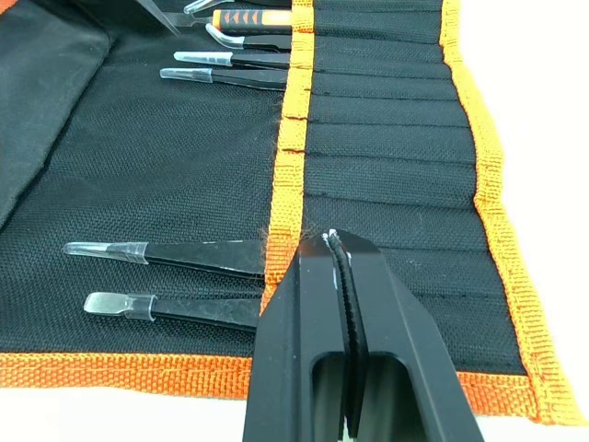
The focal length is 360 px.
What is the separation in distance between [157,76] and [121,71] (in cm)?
1.9

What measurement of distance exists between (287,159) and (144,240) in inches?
2.11

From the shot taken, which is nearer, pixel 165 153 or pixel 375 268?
pixel 375 268

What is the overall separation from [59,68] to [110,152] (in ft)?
0.184

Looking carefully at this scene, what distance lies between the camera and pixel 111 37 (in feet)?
0.568

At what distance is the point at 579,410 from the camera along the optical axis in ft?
0.276

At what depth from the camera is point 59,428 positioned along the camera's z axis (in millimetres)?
86

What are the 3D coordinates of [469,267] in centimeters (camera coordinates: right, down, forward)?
(5.2, 1.5, 10.6)

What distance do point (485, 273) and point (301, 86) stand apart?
0.098 meters

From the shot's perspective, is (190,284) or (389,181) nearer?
(190,284)

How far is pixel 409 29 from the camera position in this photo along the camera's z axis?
17.2 cm

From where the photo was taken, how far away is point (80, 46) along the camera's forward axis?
0.535ft

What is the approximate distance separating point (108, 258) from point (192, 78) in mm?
87

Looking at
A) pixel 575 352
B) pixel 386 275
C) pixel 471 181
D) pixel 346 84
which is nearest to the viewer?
pixel 386 275

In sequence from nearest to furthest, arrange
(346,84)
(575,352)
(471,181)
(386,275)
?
(386,275) < (575,352) < (471,181) < (346,84)

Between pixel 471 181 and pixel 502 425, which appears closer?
pixel 502 425

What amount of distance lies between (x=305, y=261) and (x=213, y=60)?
0.118m

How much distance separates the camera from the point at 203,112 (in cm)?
14.7

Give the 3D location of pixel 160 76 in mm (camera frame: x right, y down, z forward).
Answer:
(-60, -63, 161)

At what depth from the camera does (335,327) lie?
6.0cm

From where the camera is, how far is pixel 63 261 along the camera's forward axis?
10.5 centimetres

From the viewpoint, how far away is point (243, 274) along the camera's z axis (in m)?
0.100

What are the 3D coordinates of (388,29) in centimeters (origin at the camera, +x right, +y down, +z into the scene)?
(4.5, -9.0, 17.0)
